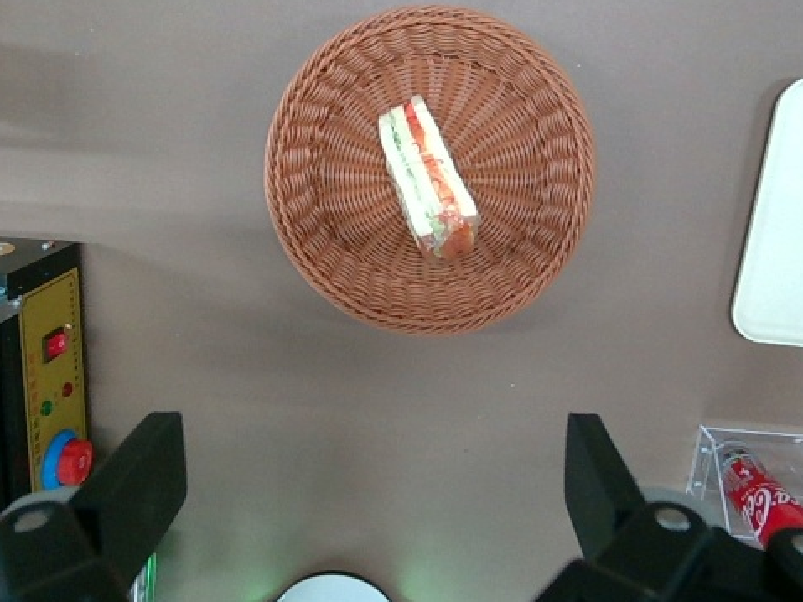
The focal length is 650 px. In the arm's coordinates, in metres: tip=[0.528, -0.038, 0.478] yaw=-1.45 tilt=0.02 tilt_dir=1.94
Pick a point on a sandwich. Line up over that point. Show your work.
Sandwich: at (424, 175)
Spot straight below the gripper: (419, 201)
Offset right in the picture ≈ 0.003 m
Offset up in the picture ≈ 0.020 m
Picture right, in the arm's axes = (cos(yaw), sin(yaw)) = (cos(-1.45), sin(-1.45)) = (0.121, -0.993)
Picture up, in the arm's axes = (-sin(yaw), cos(yaw)) = (0.993, 0.121)
Move = offset right × picture right + offset up × picture up = 0.003 × (0.121, -0.993) + 0.020 × (0.993, 0.121) = (0.020, -0.001) m
New position = tip + move = (0.528, -0.038) + (0.020, -0.001) = (0.548, -0.039) m
Length of the move = √(0.020² + (-0.001)²) = 0.02002 m
Lined up to begin with (within 0.02 m)? 0.02002 ≥ 0.02, so no
